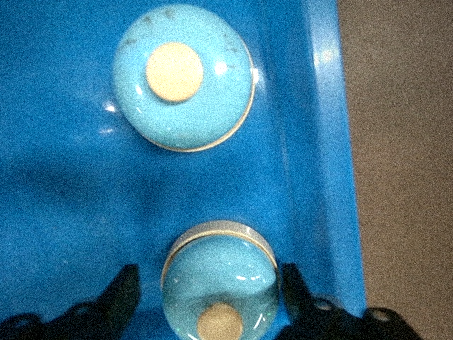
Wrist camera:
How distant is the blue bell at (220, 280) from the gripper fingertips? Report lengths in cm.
5 cm.
